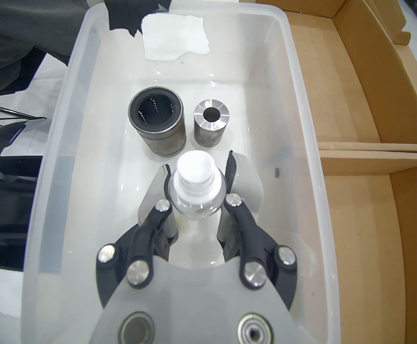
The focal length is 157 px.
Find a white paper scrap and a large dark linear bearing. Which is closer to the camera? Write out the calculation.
White paper scrap: pixel (177, 36), depth ≈ 16.9 cm
Large dark linear bearing: pixel (158, 125), depth ≈ 14.1 cm
Depths: 14.1 < 16.9
Answer: large dark linear bearing
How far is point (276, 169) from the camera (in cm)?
15.3
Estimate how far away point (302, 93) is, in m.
0.123
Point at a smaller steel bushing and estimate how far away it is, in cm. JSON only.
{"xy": [211, 122], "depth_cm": 17.9}
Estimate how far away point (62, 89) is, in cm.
11.5
